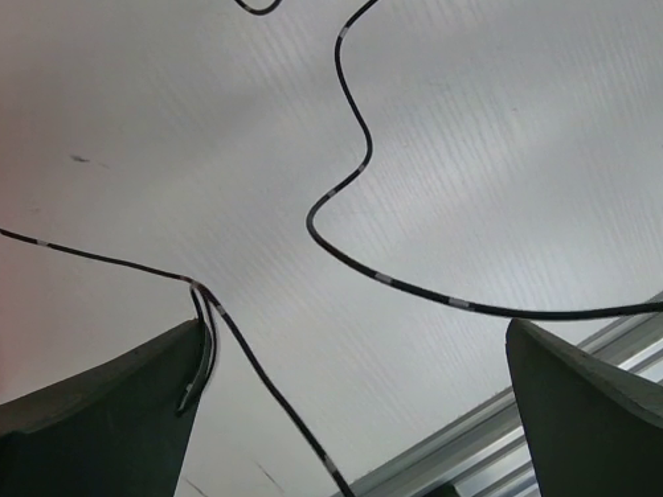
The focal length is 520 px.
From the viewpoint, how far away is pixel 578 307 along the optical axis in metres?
0.338

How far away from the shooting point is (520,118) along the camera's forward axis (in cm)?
27.9

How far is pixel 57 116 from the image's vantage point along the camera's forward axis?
239 millimetres

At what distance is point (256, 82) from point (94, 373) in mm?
177

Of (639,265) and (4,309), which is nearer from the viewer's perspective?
(4,309)

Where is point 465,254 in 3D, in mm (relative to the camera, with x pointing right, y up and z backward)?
(79, -4, -305)

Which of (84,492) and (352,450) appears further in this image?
(352,450)

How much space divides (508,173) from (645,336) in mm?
179

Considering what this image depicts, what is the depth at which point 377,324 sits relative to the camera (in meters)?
0.312

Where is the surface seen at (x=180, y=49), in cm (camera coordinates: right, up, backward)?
(-6.7, 8.8, -23.7)

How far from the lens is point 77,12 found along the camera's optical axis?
22.5cm

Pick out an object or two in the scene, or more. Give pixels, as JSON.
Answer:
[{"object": "black cable", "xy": [68, 250]}]

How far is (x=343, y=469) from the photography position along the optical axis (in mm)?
354

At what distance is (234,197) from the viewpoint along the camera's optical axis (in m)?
0.267

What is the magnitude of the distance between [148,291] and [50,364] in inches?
2.67

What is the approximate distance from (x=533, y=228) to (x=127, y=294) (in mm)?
233

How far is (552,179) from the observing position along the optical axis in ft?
0.973
